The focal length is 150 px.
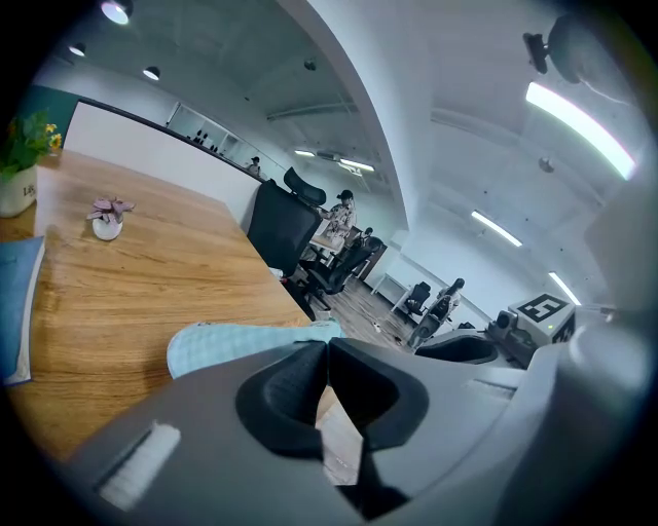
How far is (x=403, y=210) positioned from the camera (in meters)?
2.980

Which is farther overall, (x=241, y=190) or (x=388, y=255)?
(x=388, y=255)

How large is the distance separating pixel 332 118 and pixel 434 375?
462.7 centimetres

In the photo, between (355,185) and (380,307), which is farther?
(355,185)

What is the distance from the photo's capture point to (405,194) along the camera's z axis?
2.543m

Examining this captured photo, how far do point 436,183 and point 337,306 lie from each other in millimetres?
3501

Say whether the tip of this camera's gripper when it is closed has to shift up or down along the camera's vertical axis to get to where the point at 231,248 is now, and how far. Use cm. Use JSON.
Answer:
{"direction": "up", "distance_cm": 9.4}

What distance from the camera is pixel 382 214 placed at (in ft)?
14.120

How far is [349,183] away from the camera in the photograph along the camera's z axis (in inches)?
188.78

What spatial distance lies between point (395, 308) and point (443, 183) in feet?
10.556

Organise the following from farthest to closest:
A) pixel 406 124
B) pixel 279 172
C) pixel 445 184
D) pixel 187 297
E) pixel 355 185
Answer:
1. pixel 279 172
2. pixel 355 185
3. pixel 445 184
4. pixel 406 124
5. pixel 187 297

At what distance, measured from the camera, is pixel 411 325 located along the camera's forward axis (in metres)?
3.511

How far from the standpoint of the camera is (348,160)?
12.769 feet

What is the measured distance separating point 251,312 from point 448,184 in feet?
13.434

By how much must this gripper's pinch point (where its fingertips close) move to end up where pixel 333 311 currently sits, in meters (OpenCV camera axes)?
(0.059, 0.661, 2.020)

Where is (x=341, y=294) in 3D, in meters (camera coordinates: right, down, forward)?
(0.246, 0.625, 2.888)

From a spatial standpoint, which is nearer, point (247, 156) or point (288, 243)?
point (288, 243)

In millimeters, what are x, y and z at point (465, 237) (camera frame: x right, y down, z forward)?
(3548, -617, 3253)

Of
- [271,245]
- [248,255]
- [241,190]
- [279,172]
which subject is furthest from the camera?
[279,172]

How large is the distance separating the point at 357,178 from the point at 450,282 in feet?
13.186

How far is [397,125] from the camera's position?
1.429m

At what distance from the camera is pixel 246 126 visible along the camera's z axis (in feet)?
13.416

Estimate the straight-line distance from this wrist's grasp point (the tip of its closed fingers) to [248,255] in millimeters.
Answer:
436

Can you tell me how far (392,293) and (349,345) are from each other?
4.341 metres

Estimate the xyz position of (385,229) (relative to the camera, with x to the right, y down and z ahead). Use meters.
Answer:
(1.603, -0.912, 4.236)

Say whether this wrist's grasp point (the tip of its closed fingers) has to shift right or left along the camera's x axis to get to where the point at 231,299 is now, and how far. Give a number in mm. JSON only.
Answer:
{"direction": "left", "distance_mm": 194}

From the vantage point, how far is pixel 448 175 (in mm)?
2475
